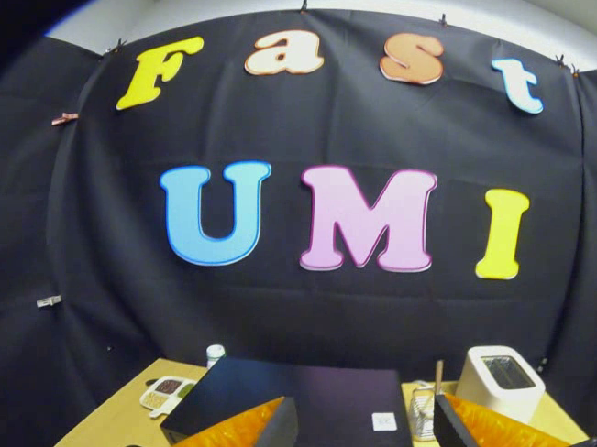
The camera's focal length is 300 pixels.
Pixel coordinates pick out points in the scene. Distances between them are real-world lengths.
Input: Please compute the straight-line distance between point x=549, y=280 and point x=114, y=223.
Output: Close to 1539 millimetres.
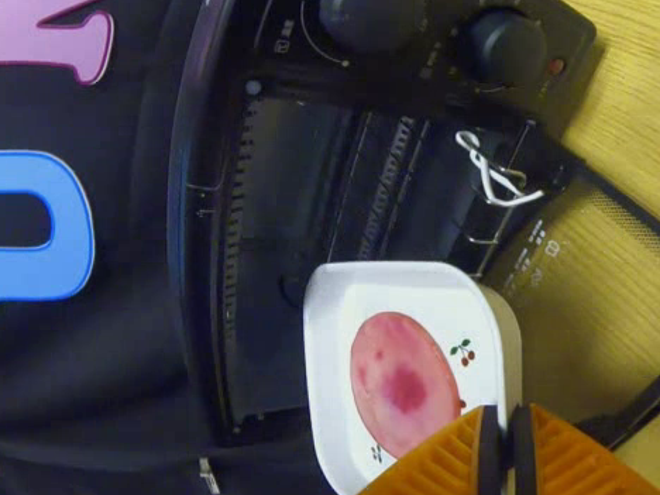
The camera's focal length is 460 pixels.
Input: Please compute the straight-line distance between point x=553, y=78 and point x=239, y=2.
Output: Close to 154 millimetres.
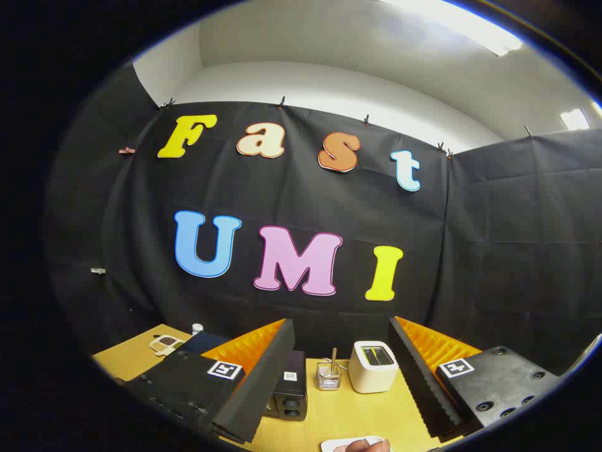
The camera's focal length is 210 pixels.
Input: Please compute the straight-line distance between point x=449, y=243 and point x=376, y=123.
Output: Close to 931 millimetres.
